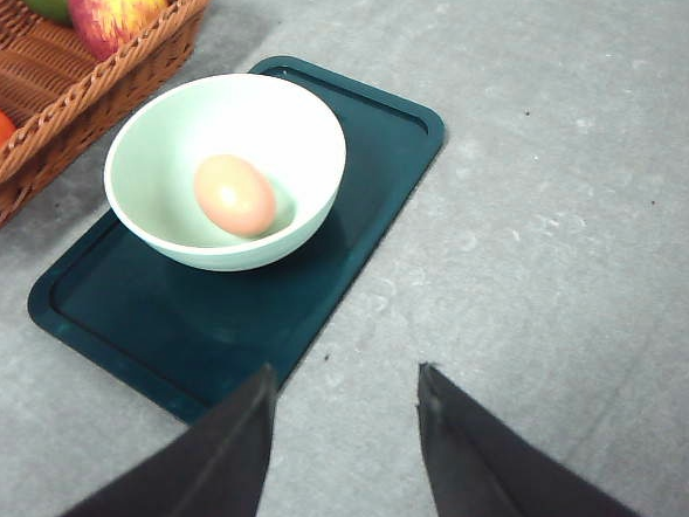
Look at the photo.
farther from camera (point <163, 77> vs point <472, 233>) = Point <163, 77>.
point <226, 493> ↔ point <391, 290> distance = 9 inches.
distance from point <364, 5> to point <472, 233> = 10 inches.
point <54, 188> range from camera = 14 inches.
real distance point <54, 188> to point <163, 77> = 5 inches.
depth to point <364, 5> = 18 inches.
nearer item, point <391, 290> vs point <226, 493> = Point <226, 493>.
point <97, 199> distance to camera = 14 inches.
